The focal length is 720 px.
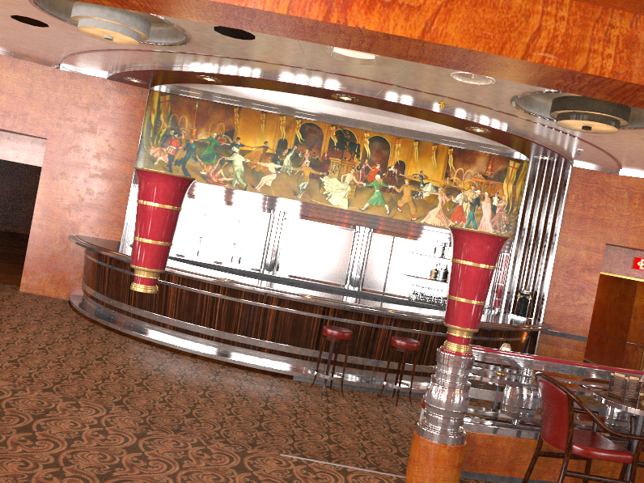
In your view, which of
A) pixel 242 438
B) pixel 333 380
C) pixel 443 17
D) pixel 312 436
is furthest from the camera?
pixel 333 380

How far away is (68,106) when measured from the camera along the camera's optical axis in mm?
11315

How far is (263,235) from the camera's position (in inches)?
467

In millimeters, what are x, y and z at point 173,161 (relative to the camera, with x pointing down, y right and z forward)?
(-1298, -2405, 11628)

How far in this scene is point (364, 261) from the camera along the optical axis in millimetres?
11717

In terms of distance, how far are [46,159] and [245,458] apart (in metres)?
8.37

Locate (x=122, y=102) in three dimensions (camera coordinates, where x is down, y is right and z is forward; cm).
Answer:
(-221, -317, 1142)

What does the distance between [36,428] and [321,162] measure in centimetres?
796

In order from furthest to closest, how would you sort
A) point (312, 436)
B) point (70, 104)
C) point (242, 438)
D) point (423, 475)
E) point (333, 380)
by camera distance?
point (70, 104), point (333, 380), point (312, 436), point (242, 438), point (423, 475)

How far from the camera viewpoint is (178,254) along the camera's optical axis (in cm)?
1185

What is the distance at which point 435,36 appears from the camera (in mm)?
2062

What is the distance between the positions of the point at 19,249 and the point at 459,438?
1586 centimetres

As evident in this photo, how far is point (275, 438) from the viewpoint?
6228 millimetres

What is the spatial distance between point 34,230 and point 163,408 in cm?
600

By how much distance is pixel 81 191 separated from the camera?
11339 millimetres

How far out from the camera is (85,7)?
7.19 metres

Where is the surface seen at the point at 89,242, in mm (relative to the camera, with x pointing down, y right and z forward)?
(11, -3328, 10287)

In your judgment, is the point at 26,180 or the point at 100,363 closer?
the point at 100,363

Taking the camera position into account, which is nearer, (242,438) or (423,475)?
(423,475)

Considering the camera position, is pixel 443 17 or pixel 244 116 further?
pixel 244 116

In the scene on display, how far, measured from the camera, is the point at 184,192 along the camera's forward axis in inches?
176

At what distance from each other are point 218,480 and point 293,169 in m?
8.08

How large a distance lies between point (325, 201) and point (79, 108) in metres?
4.15
